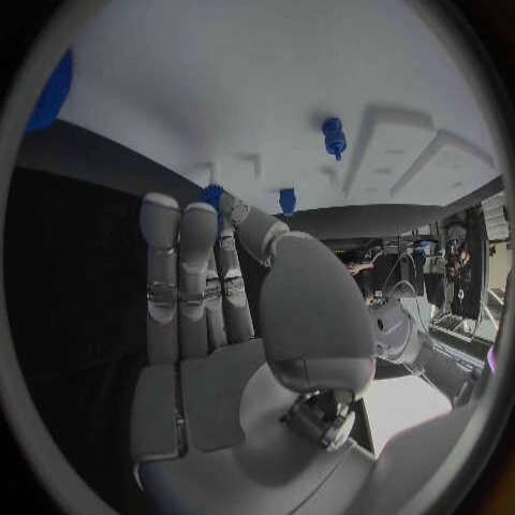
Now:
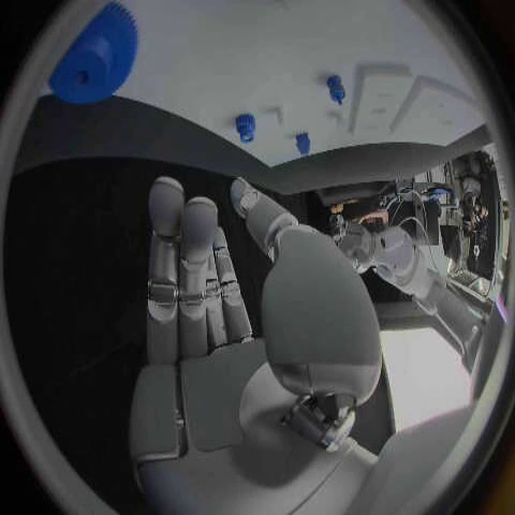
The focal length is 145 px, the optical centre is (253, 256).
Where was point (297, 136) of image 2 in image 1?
[281, 191]
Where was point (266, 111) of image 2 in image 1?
[242, 158]
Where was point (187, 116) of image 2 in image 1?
[140, 153]
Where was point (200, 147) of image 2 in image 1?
[167, 188]
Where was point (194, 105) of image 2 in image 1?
[146, 141]
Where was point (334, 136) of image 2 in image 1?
[325, 195]
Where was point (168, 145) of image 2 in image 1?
[131, 180]
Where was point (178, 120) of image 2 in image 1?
[136, 155]
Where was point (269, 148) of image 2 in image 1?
[248, 201]
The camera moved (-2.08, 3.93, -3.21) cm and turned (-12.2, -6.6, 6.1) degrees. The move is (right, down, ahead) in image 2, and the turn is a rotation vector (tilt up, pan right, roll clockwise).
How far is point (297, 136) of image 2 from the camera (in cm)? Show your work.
Match in image 1: (281, 191)
Lens distortion: too large to triangulate
Depth: about 17.5 cm
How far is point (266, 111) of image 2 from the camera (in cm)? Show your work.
Match in image 1: (242, 158)
Lens distortion: too large to triangulate
Depth: about 12.5 cm
